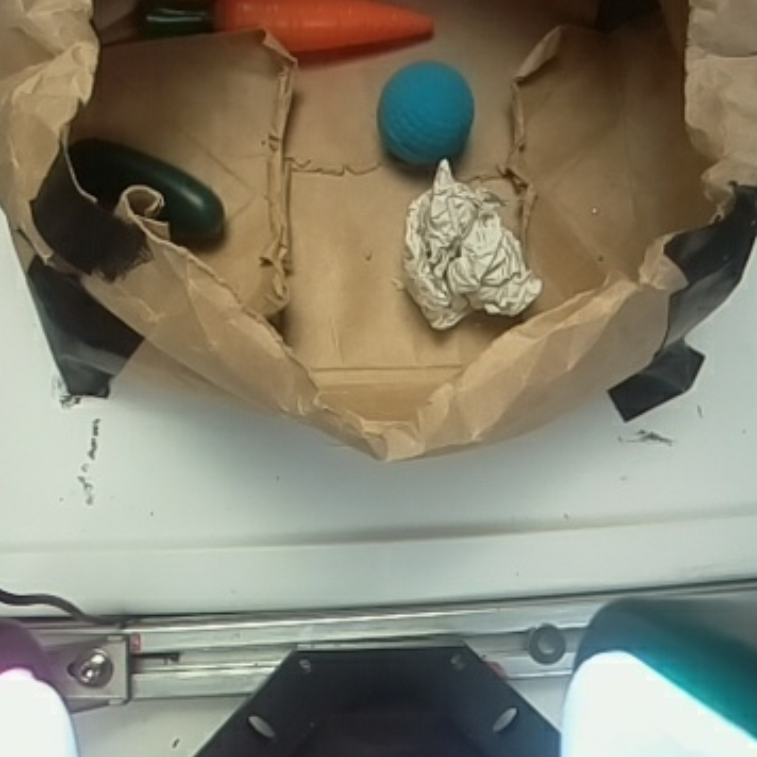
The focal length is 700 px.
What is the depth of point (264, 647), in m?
0.286
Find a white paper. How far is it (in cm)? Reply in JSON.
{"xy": [466, 254], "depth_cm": 26.7}
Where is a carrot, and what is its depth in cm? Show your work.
Position in the image: (317, 18)
Opposite edges: (144, 0), (427, 36)
Span in pixels = √((427 - 144)² + (36 - 0)²) = 285 px
Real span ≈ 12.6 cm
Depth = focal length × real span / span in pixels = 700 × 12.6 / 285 = 30.9 cm
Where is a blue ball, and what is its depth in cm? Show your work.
Position in the image: (428, 109)
Opposite edges: (425, 60), (425, 169)
Span in pixels = 169 - 60 = 109 px
Real span ≈ 4.2 cm
Depth = focal length × real span / span in pixels = 700 × 4.2 / 109 = 27.0 cm
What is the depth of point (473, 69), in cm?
30.8
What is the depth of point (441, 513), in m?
0.288
